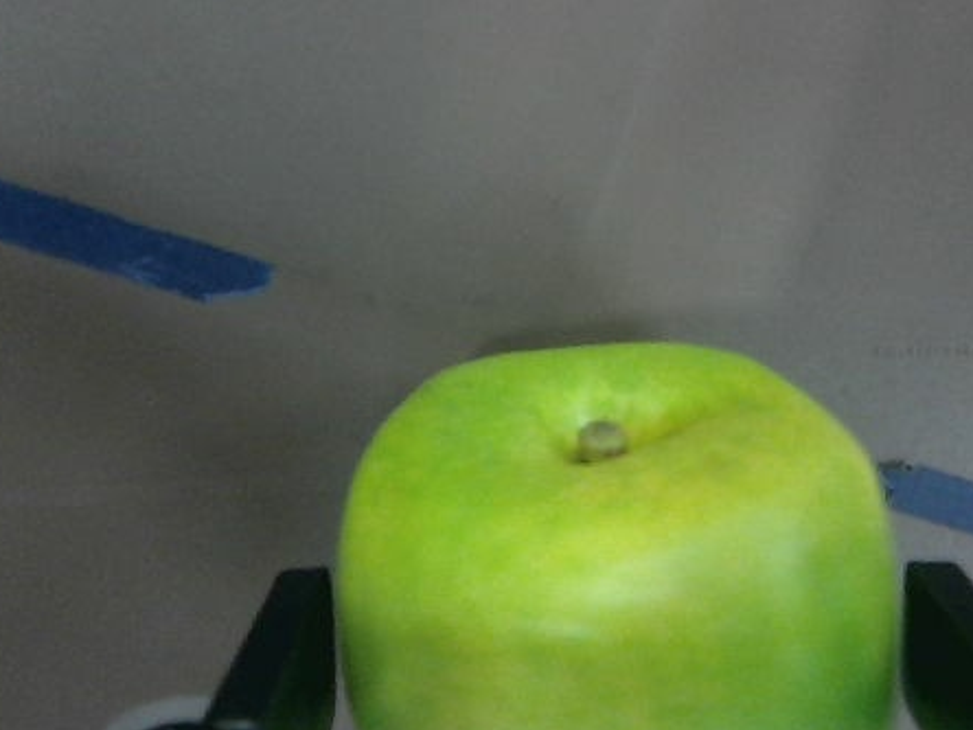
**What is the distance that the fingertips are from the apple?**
3.8cm.

